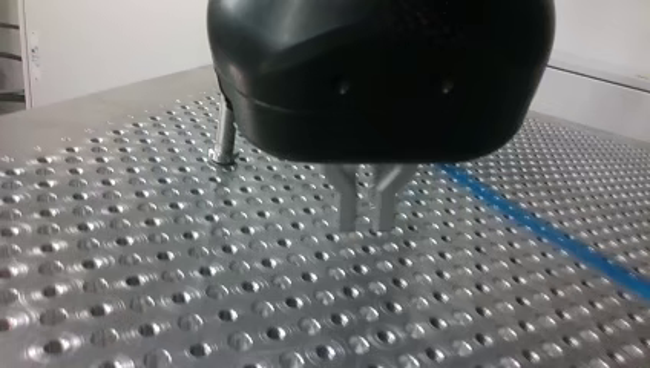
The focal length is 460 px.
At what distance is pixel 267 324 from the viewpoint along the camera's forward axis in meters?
0.18

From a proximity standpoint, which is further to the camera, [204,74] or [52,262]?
[204,74]

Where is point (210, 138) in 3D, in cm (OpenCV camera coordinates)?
(-8.4, -4.2, 32.8)

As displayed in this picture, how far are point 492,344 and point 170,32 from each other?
1316 mm

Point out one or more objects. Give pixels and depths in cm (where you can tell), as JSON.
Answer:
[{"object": "cable", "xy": [537, 229]}, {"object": "thin upright post", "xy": [226, 141], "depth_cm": 29.2}]

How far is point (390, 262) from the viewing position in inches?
9.30

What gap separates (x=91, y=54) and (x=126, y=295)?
4.758 feet

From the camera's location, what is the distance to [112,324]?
0.16m

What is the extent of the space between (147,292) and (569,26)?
4.401ft

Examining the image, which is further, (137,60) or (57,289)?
(137,60)

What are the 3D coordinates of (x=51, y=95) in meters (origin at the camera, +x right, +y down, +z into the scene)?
(-0.891, -0.328, 1.492)

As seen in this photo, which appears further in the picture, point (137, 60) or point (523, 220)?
point (137, 60)

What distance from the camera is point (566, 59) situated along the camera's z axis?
1136 mm

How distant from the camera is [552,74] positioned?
106.3cm

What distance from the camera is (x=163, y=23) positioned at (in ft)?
4.23

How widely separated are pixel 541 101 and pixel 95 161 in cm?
105.5

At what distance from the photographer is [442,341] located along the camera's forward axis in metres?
0.19

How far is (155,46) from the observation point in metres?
1.32
